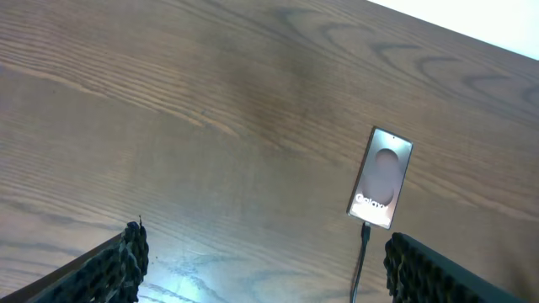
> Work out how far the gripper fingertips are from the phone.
43.1 centimetres
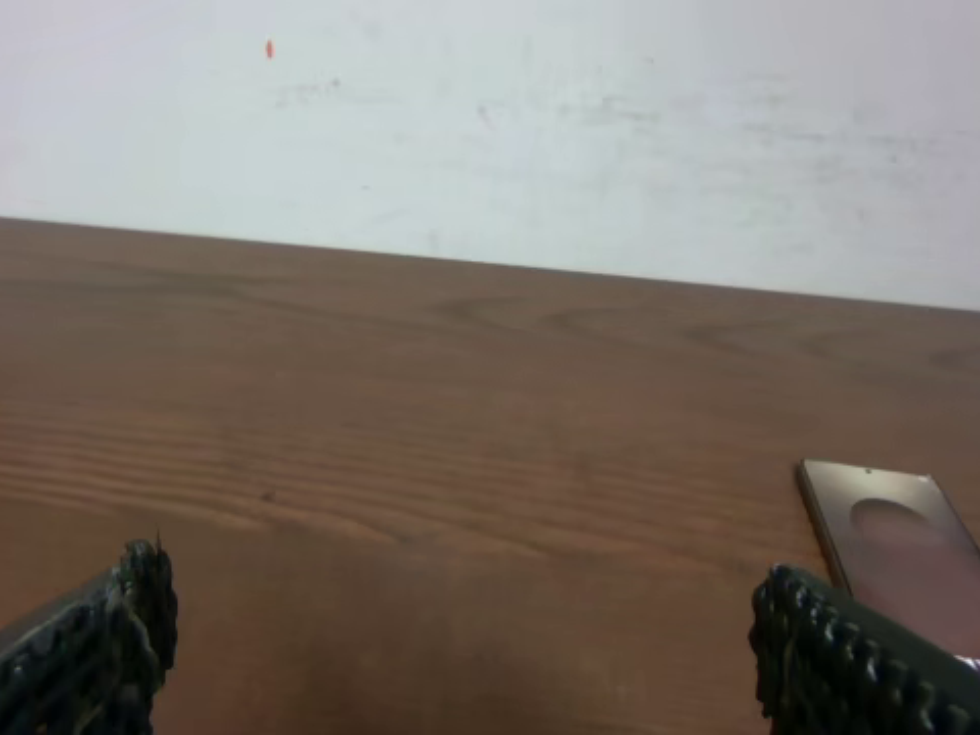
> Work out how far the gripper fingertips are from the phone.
32.2 centimetres
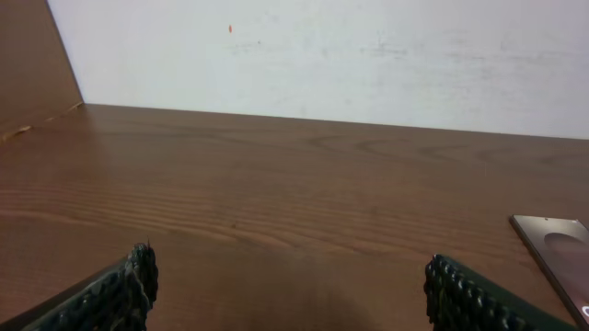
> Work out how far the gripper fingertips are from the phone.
37.6 centimetres
